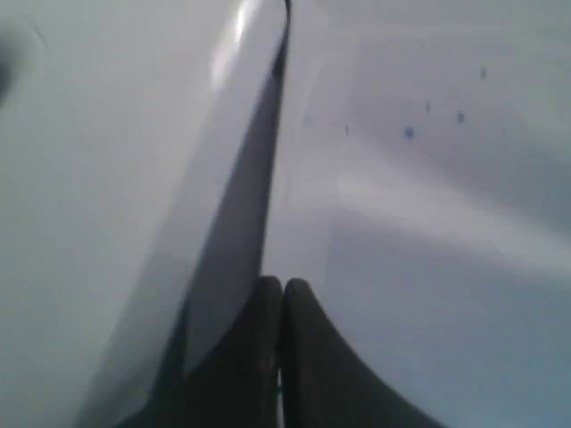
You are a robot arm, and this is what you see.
The estimated depth of pixel (x=318, y=390) from the camera is 6.9 cm.
The distance from the camera to pixel (x=232, y=370) is 7.4 cm.
Measured from the camera, pixel (x=370, y=415) is 6.2 cm away.
Measured from the camera, pixel (x=247, y=358) is 7.8 cm away.
